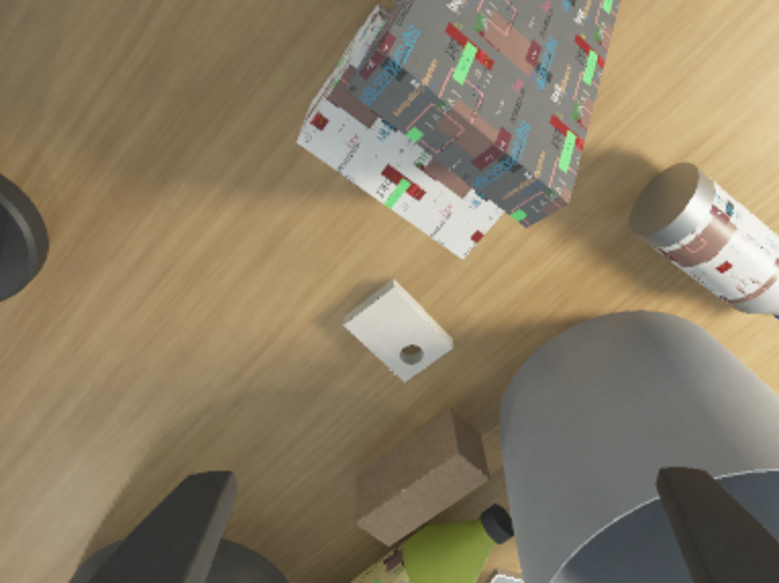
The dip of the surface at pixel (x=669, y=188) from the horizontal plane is 90°.
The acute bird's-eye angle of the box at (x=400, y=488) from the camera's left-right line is 42°.
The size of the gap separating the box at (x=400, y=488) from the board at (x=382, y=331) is 5.0 centimetres.
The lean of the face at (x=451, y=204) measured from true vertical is 90°.
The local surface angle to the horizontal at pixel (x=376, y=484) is 90°.
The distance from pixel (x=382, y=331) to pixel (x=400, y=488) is 12.3 centimetres.
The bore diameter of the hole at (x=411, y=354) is 1.7 centimetres.
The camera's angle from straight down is 28°.
